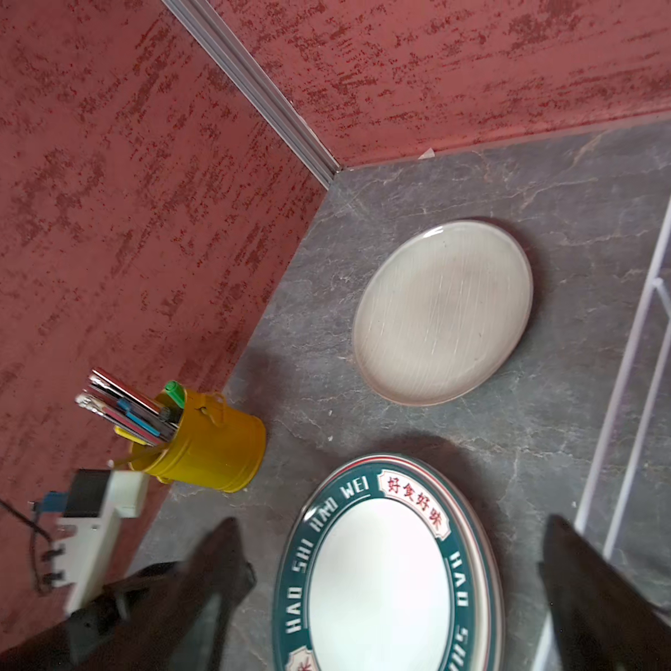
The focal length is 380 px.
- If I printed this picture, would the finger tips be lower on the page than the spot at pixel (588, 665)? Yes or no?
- no
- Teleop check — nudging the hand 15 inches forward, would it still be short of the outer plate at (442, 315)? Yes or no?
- no
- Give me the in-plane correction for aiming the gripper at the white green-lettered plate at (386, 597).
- 0.0 inches to the left, 9.2 inches down
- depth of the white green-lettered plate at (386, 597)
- 12.2 inches
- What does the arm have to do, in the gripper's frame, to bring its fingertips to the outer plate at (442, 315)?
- 2.2 inches to the right, 3.1 inches down, 11.9 inches forward
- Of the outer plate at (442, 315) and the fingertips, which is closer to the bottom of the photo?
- the fingertips
